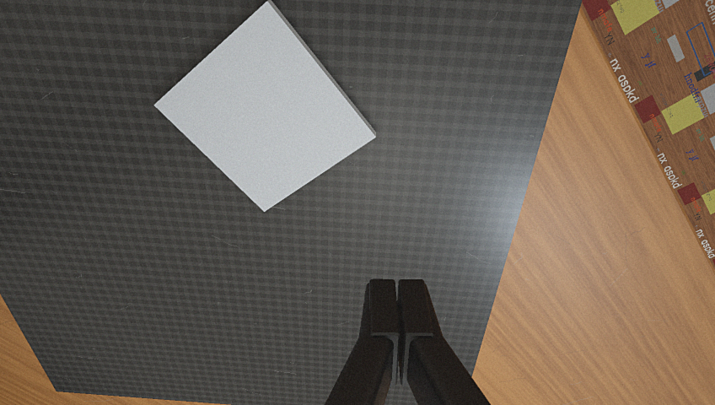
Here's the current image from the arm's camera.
how do i move the hand so it points straight at the tile, left/right and up/down
Tell me briefly. Shift 2.8 inches left and 0.1 inches up.
Guess how far the spot at column 627, row 365 is from the lens. Tell me briefly. Maybe 16.1 inches.
Which is the shorter reach from the fingertips, the spot at column 655, row 294 or the spot at column 403, row 148? Tell me briefly. Closer one's the spot at column 403, row 148.
Is the spot at column 627, row 365 on the gripper's right or left side? Tell me briefly. That's right.
Would you say the end effector should go up or down, in its camera view, to point directly at the spot at column 627, row 365? Tell me briefly. The gripper should go down.
how far in front of the tool tip is the tile, along the approach
Tell me briefly. It's 6.8 inches.
